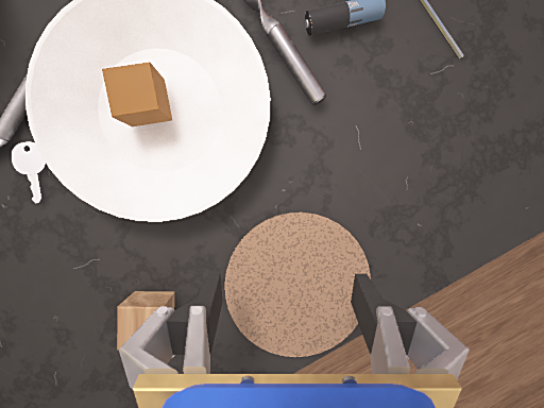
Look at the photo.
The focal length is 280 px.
- What's the straight distance from the cube at (x=139, y=311) over to the plate at (x=154, y=153)? (Unit: meters) Round it.
- 0.10m.
- please estimate depth for the plate at (x=154, y=153)
(Unit: meters) Round it.
- 0.19m.
- the camera and the key at (x=30, y=167) less than 0.3m apart? Reply YES or NO.
- YES.
- At what distance from the camera does the coaster at (x=294, y=284) appear? (Unit: meters) Round it.
- 0.20m.
- If you measured straight from the key at (x=30, y=167) to the coaster at (x=294, y=284) with a ruler, what would you get? (Unit: meters) Round it.
- 0.19m.
